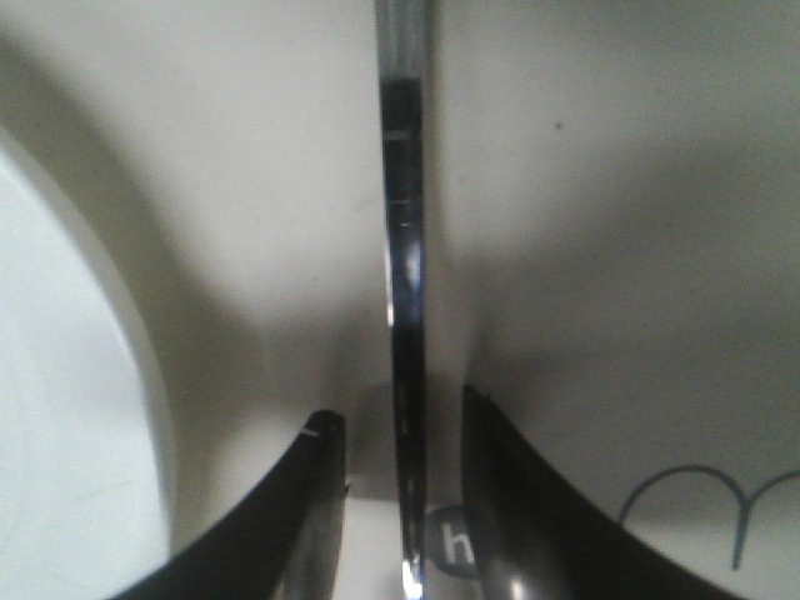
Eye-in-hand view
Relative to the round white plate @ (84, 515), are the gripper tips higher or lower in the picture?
In the picture, the gripper tips appear higher than the round white plate @ (84, 515).
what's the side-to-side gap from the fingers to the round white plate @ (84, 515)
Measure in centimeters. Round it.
7 centimeters to the left or so.
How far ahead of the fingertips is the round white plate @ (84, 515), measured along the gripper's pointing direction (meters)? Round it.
Approx. 0.01 meters.
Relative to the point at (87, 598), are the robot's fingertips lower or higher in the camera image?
In the camera image, the robot's fingertips appear higher than the point at (87, 598).
